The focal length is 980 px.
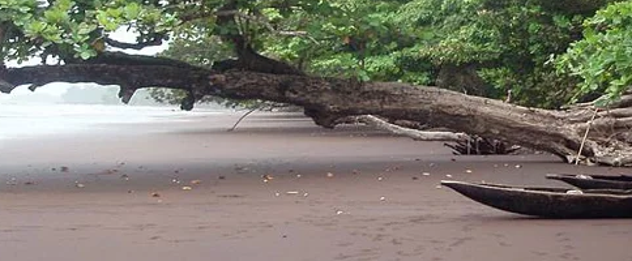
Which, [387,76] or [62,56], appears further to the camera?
[387,76]

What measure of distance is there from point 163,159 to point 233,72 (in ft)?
15.3

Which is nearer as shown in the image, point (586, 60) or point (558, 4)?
point (586, 60)

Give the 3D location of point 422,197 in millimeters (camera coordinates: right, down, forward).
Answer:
(1259, 796, 11577)

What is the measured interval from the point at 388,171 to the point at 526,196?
655cm

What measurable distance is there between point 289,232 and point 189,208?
8.07 feet

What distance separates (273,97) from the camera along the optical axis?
600 inches

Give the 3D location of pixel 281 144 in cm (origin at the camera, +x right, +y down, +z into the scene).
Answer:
(-80, 32, 2430)

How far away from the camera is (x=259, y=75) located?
15330 millimetres

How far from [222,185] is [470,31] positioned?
9246 millimetres

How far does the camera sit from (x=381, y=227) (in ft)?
29.8

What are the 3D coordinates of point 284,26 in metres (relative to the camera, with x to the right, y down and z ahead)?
(-0.51, -1.72, 16.41)

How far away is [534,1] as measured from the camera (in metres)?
20.0

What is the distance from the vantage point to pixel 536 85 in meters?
20.5

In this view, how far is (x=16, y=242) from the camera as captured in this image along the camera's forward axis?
346 inches

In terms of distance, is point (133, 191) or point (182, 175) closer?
point (133, 191)

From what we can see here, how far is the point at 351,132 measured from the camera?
102 ft

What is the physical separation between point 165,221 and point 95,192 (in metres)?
3.37

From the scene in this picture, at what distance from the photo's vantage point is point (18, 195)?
1298 centimetres

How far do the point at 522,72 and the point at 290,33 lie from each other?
25.3ft

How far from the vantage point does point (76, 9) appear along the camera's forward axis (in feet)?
43.3

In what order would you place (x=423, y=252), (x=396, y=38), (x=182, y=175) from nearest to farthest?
(x=423, y=252) → (x=182, y=175) → (x=396, y=38)

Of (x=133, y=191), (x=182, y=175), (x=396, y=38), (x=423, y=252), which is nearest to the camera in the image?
(x=423, y=252)
